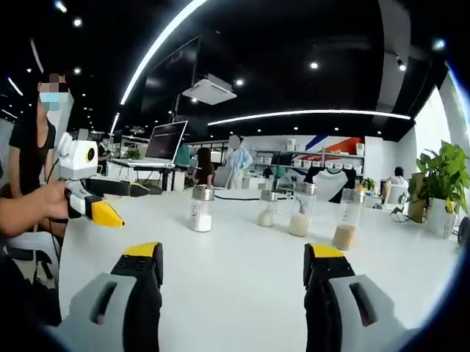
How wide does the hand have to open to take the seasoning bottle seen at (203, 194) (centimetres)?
~3.7cm
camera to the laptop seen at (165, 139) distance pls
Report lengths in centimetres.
~80.3cm
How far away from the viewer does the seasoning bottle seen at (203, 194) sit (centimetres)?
~28.5cm
